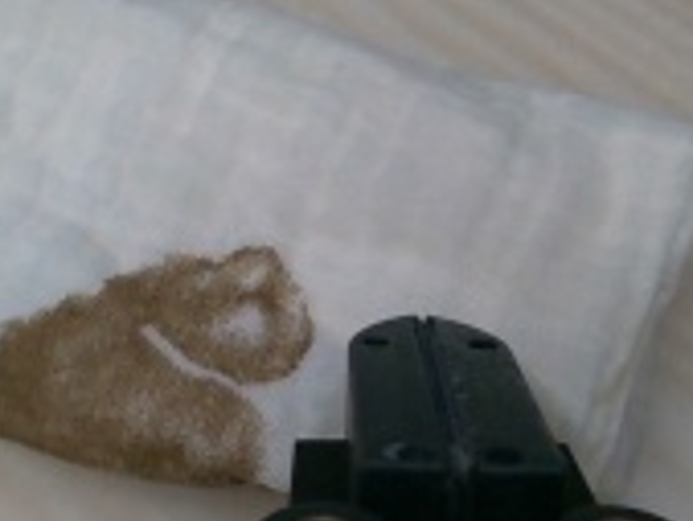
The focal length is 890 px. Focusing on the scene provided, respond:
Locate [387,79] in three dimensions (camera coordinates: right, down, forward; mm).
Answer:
(6, -25, 128)

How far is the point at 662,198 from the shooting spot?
0.110 m

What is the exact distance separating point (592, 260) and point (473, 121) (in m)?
0.027

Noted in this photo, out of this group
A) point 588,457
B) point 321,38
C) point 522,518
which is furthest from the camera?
point 321,38

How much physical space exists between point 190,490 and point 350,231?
40mm

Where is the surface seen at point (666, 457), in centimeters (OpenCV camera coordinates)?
(4.2, 2.6, 11.6)

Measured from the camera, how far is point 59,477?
11.8 centimetres

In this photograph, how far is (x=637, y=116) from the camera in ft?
0.390

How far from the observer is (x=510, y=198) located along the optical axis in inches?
4.48

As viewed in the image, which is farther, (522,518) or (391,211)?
(391,211)

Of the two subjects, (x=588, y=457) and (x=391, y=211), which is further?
(x=391, y=211)

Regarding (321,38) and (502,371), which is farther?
(321,38)

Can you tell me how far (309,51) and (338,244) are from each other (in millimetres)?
35

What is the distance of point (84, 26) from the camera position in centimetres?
14.7

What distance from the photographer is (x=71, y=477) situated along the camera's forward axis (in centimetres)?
11.8

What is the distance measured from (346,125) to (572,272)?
3.8cm

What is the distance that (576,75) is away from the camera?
0.153 metres

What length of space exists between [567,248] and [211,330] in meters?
0.044

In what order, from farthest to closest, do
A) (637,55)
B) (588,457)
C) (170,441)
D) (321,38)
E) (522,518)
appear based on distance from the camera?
(637,55) > (321,38) > (170,441) > (588,457) > (522,518)

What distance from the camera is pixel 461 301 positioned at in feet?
0.352

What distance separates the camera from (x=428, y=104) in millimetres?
125

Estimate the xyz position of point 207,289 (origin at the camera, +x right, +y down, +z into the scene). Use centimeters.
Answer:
(-1.7, 0.4, 11.0)

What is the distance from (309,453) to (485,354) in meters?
0.021
